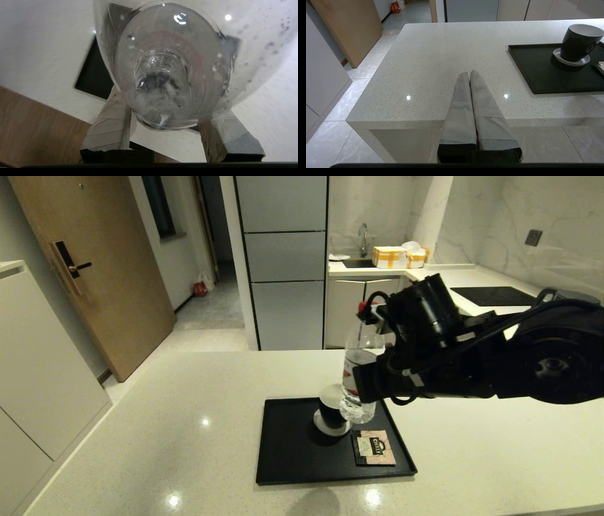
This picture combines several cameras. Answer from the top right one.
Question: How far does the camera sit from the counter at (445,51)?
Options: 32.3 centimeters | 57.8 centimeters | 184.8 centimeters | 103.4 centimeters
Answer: 57.8 centimeters

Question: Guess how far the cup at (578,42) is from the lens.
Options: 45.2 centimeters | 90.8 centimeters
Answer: 45.2 centimeters

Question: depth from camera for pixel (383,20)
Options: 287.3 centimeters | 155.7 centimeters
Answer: 287.3 centimeters

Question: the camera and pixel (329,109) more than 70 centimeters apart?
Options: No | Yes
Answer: Yes

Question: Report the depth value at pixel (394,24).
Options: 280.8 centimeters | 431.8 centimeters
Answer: 280.8 centimeters

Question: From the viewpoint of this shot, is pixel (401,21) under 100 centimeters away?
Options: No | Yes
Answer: No

